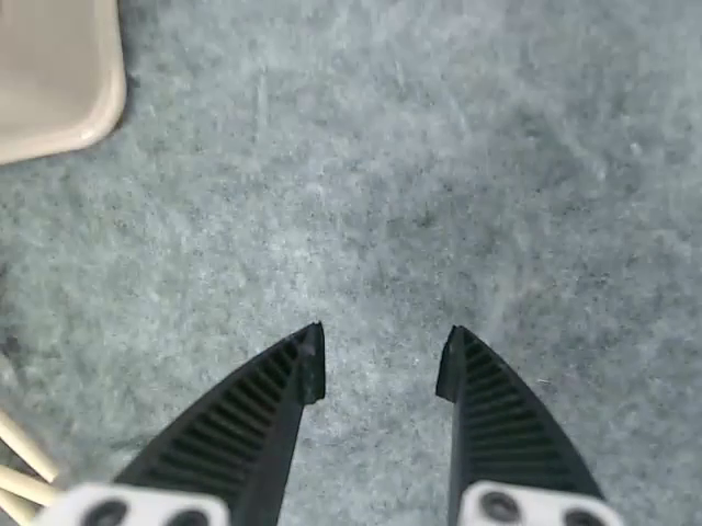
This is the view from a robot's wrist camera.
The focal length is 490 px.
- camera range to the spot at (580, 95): 0.143 meters
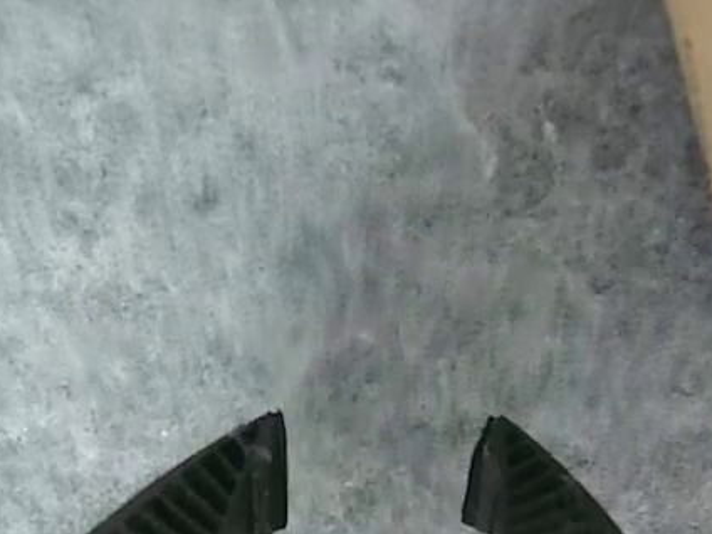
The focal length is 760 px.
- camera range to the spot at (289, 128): 0.134 meters
